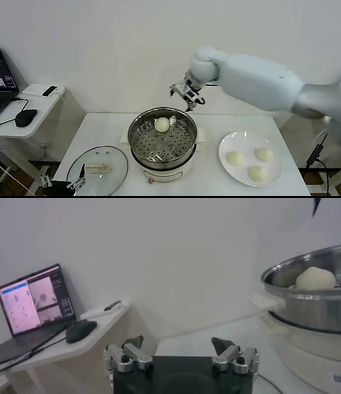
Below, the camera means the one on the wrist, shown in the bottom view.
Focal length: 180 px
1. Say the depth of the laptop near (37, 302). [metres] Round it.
Approximately 0.76m.
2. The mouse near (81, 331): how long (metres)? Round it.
Somewhere around 0.09m.
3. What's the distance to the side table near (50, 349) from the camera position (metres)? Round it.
That's 0.49m.
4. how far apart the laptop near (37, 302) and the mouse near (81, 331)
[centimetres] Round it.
roughly 44cm
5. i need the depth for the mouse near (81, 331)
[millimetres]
About 491mm.
